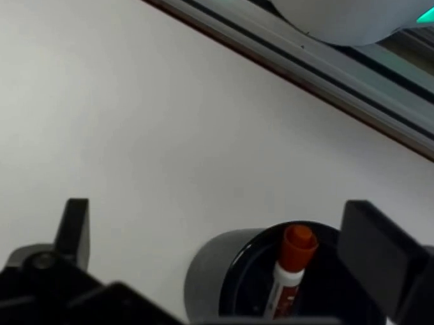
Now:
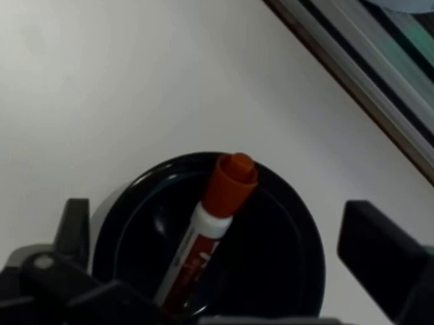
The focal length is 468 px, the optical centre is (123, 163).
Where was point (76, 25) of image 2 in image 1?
[122, 136]
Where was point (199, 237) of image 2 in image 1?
[284, 288]
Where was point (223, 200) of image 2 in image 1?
[295, 260]
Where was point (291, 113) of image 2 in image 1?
[306, 145]
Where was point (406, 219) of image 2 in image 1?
[421, 196]
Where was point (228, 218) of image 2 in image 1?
[302, 270]
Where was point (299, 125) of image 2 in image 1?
[315, 151]
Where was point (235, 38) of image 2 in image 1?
[243, 101]
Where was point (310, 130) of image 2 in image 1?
[325, 153]
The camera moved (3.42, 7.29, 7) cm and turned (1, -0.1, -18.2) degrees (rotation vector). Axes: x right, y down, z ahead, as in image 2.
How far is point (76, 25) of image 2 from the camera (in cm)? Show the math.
Match in image 1: (122, 136)
Lens distortion: small
Corrected for the turn = (122, 136) rotated by (-1, 0.1, 18.2) degrees = (130, 145)
Disparity in y = 145 - 25 = 120 px
Pixels from centre = 145 - 163 = -18 px
Depth = (focal length * move down - pixels from centre * move ahead) / disparity = (468 * 7.29 - (-18) * 7) / 120 = (3411.72 - (-126)) / 120 = 3537.72 / 120 = 29.5 cm
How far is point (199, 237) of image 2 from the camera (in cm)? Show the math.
Match in image 1: (284, 288)
Lens distortion: small
Corrected for the turn = (284, 288) rotated by (-1, 0.1, 18.2) degrees = (237, 341)
Disparity in y = 341 - 237 = 104 px
Pixels from centre = 341 - 163 = 178 px
Depth = (focal length * move down - pixels from centre * move ahead) / disparity = (468 * 7.29 - 178 * 7) / 104 = (3411.72 - 1246) / 104 = 2165.72 / 104 = 20.8 cm
